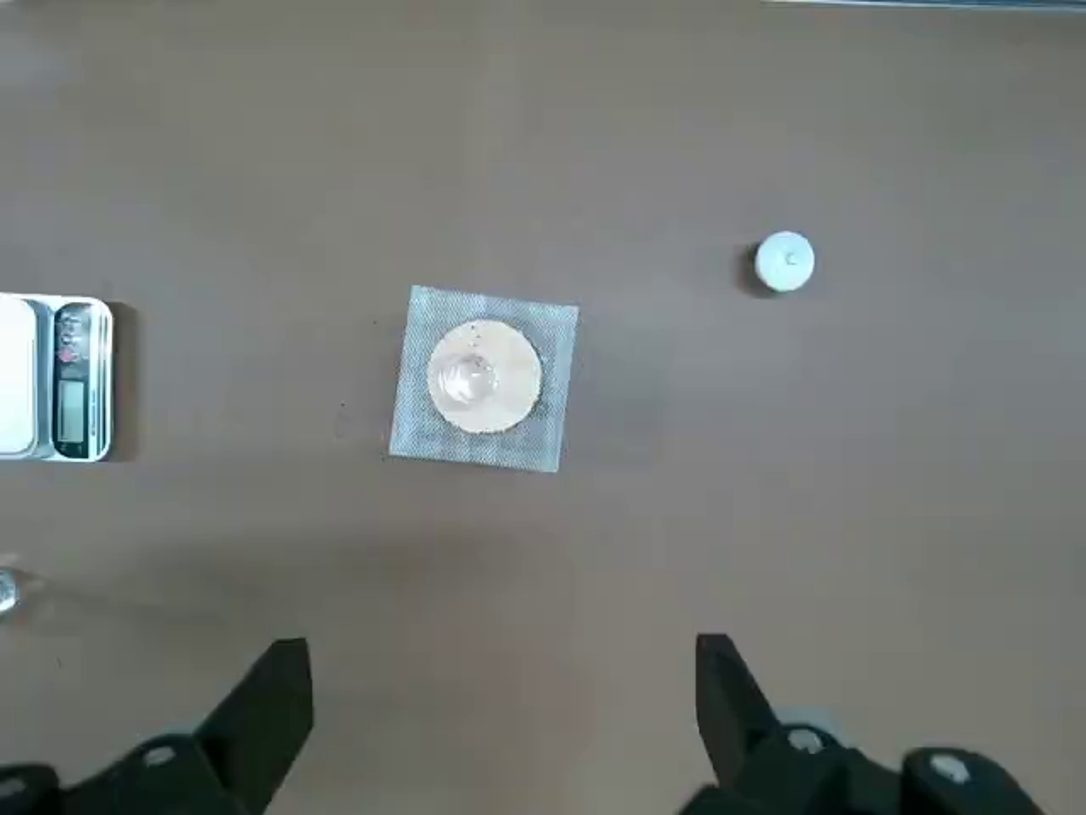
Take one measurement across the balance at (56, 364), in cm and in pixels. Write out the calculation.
Physical span ~ 14.5 cm
Opposite edges: (56, 297), (56, 460)
Apparent span = 460 - 297 = 163 px
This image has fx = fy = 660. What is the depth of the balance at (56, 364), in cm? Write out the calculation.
Distance from the camera = focal length * physical span / apparent span = 660 * 14.5 / 163 = 58.7 cm
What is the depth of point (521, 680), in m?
0.62
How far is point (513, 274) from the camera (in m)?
0.60
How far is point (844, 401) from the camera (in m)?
0.61
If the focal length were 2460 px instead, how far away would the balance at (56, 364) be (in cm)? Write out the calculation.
Distance from the camera = focal length * physical span / apparent span = 2460 * 14.5 / 163 = 218.8 cm
